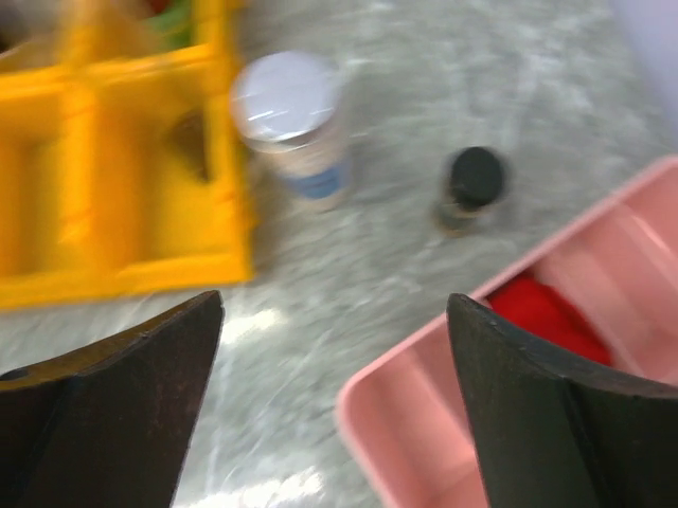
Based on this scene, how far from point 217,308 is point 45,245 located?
0.35 m

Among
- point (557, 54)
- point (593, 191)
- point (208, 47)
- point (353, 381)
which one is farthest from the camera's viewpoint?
point (557, 54)

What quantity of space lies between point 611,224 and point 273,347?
0.925 ft

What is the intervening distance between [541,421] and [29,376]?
93 mm

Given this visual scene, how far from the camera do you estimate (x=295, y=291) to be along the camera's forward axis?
37.0 cm

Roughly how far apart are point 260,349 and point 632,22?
1.566 ft

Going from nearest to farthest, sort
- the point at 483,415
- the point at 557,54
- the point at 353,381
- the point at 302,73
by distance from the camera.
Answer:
the point at 483,415 < the point at 302,73 < the point at 353,381 < the point at 557,54

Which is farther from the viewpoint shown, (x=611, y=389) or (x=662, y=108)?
(x=662, y=108)

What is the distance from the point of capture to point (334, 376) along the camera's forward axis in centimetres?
35.3

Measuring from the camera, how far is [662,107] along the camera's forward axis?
382 mm

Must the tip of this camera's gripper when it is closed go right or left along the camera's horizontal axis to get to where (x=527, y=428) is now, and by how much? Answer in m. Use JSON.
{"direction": "right", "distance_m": 0.041}

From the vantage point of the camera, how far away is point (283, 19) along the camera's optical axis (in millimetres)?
425

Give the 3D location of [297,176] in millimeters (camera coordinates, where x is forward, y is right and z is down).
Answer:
(296, -36, -54)

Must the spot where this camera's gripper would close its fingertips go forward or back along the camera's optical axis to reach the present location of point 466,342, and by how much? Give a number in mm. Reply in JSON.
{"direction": "back", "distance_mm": 25}

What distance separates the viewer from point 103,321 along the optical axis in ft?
1.24

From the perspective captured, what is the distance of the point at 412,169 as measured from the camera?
0.38 m

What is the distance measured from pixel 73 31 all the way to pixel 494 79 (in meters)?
0.37

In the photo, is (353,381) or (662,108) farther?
(662,108)

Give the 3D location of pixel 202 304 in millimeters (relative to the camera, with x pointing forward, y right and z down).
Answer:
(131, -45, 16)

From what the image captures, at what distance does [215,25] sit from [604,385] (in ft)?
1.21

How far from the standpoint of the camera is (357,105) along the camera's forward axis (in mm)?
400

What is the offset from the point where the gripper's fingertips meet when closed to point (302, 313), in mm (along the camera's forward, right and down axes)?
(216, -34, 35)

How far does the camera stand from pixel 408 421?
33.5cm

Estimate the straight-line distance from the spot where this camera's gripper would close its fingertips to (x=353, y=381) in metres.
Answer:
0.14

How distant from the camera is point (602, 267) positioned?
1.020 ft

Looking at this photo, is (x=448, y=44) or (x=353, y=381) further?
(x=448, y=44)

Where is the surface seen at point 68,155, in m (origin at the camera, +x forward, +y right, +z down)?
(0.325, -0.220, -0.077)
